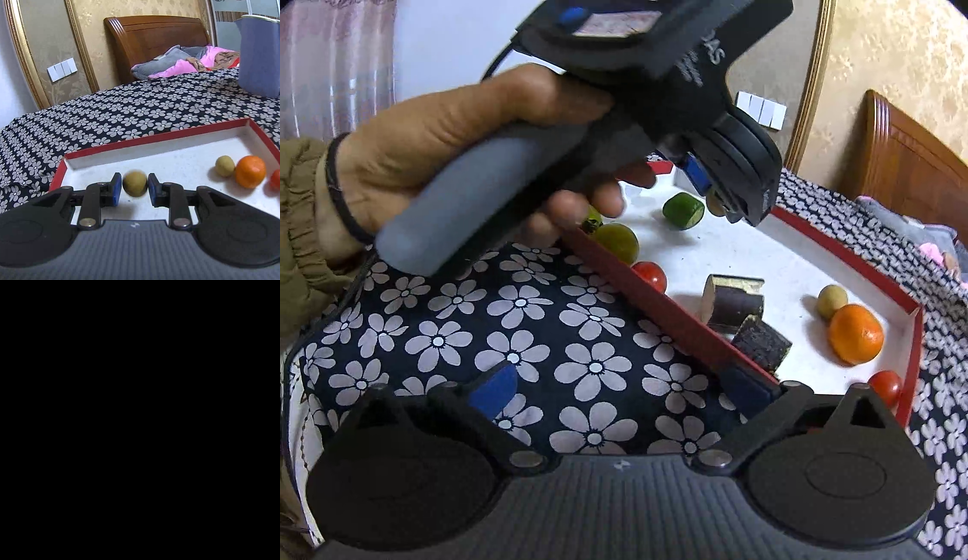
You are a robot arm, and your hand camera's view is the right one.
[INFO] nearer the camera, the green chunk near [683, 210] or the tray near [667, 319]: the tray
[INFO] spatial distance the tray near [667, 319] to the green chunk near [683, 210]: 14 cm
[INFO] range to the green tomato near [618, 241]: 22 cm
